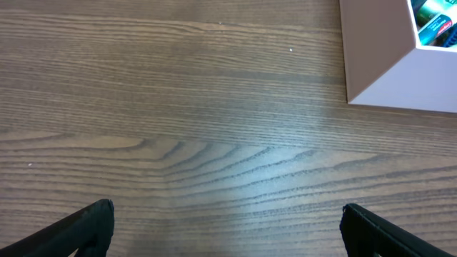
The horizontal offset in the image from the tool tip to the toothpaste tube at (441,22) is twenty-three centimetres to the right.
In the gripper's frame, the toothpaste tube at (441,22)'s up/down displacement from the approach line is seven centimetres up.
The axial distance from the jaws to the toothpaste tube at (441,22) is twenty-one centimetres.
